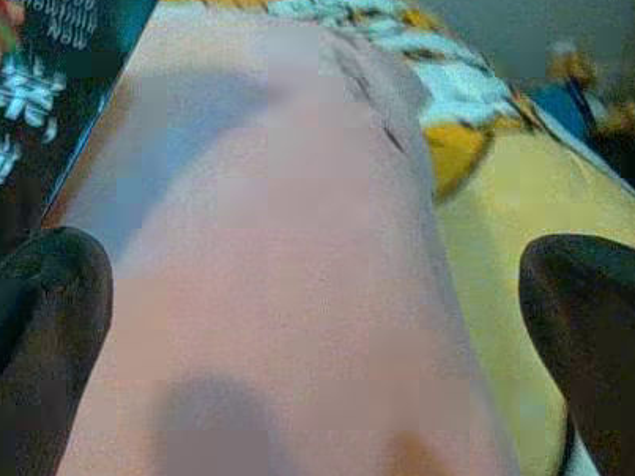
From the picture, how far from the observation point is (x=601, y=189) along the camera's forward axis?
1.338 feet

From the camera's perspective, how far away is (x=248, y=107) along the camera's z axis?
20.8cm

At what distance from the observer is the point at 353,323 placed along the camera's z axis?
0.503 feet

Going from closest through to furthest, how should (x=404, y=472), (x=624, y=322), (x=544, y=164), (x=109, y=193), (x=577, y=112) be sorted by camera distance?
(x=624, y=322), (x=404, y=472), (x=109, y=193), (x=544, y=164), (x=577, y=112)

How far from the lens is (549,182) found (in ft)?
1.328

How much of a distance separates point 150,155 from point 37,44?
0.042m

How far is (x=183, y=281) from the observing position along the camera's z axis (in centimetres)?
14.8

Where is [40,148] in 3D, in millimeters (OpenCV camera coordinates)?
(-70, -22, 155)

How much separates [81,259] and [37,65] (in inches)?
3.57

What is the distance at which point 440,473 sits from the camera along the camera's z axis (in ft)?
0.449

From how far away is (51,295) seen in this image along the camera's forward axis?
0.077 m

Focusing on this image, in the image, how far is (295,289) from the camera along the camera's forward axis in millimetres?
155

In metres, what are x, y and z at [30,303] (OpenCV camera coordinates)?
(-0.033, 0.008, 0.073)

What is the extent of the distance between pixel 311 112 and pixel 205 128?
41 mm

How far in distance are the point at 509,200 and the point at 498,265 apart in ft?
0.238

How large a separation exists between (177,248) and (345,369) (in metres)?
0.049

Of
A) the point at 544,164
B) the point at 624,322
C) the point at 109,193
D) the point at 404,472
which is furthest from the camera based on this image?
the point at 544,164

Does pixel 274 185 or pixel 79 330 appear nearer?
pixel 79 330

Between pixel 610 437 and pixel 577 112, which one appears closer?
pixel 610 437

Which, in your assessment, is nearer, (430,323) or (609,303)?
(609,303)

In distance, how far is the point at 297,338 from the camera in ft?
0.477

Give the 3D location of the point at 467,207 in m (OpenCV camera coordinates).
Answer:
(0.084, -0.018, 0.371)

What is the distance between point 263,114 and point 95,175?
6.1 cm
